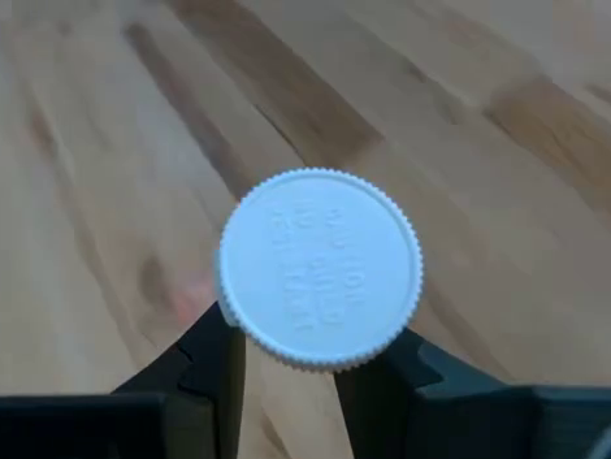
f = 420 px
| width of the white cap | 3 centimeters |
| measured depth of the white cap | 7 centimeters |
